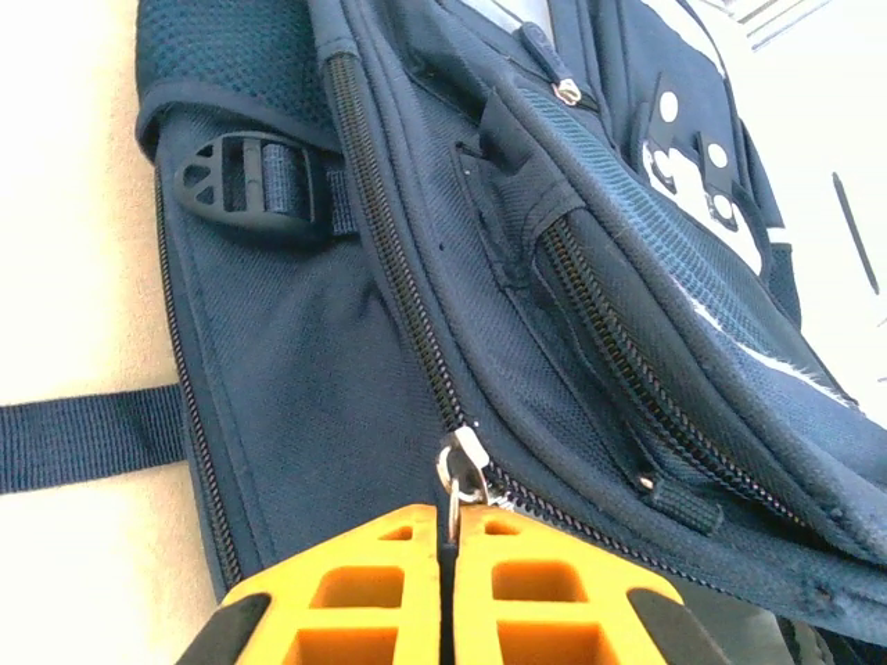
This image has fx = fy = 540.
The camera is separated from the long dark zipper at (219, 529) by 135 millimeters.
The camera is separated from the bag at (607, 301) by 104 millimeters.
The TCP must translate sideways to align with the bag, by 32 millimeters to the right.
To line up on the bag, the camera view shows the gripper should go up.
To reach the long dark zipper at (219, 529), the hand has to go left.
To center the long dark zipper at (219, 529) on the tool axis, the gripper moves 56 millimeters to the left and 33 millimeters down.
